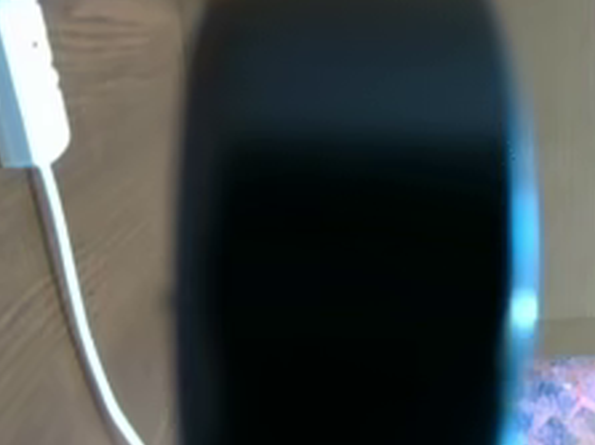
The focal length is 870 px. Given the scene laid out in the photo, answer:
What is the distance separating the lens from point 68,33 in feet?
2.169

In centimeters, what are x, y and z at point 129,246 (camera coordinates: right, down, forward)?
(-14.1, 2.1, 73.8)

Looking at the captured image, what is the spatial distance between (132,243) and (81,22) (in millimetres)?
183

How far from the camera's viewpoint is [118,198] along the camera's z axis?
0.728 metres

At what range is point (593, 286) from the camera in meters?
0.942

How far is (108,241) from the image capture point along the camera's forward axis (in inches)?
27.45

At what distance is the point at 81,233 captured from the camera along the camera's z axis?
651mm

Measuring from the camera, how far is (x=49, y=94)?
565mm

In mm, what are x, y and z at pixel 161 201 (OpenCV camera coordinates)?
(-126, -18, 818)

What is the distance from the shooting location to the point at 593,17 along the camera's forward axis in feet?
2.810

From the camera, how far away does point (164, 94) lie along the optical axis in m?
0.849

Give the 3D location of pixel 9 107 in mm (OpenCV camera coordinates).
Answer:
(-174, -68, 539)

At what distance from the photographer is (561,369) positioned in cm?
98.1
